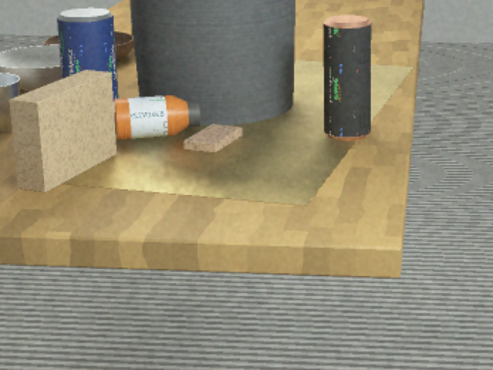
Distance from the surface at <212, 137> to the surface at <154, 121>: 6.9 centimetres
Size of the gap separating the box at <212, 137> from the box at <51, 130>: 7.2 centimetres
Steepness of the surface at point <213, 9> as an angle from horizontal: 89°
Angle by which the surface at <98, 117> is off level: 90°
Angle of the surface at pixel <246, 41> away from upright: 2°
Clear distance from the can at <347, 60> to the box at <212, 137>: 9.3 centimetres
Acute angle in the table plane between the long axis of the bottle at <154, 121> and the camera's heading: 80°
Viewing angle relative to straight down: 70°
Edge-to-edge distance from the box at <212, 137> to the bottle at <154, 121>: 0.8 centimetres
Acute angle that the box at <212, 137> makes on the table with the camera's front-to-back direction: 26°
